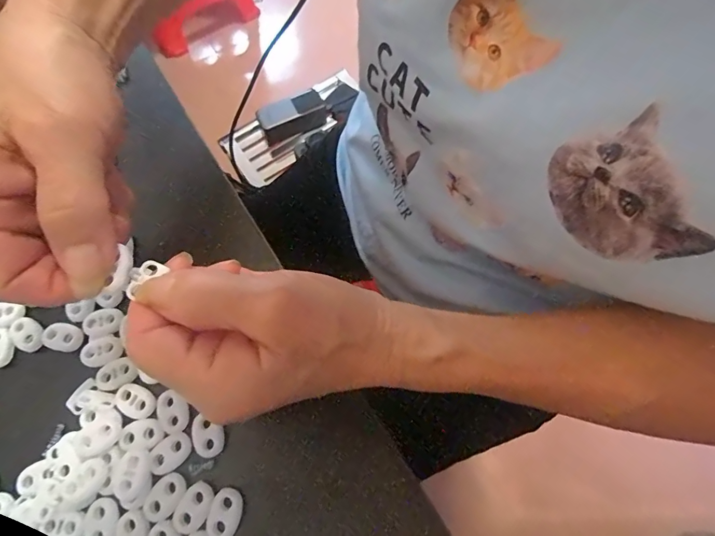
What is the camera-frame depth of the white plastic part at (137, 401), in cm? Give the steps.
Edge pixels: (113, 401), (156, 401)
True size parallel to the image plane ≈ 2.3 cm
Size in the image = 156 - 113 = 43 px
Focal length ≈ 410 px
Depth = focal length · true size / size in the image = 410 · 2.3 / 43 = 21.9 cm
